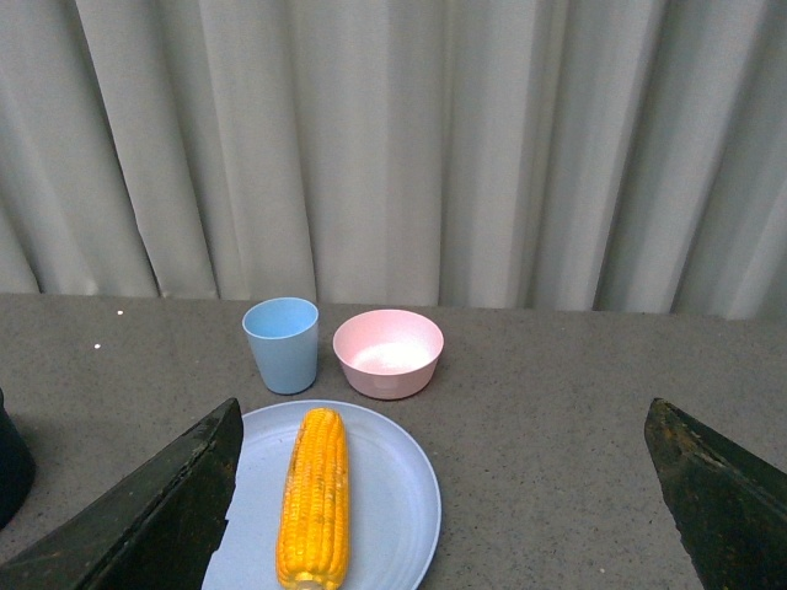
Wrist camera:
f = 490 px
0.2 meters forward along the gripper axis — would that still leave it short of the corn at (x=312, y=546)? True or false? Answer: False
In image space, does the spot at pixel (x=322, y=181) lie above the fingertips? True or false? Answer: True.
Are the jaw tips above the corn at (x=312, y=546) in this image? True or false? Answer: True.
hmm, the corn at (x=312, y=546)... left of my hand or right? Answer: Left.
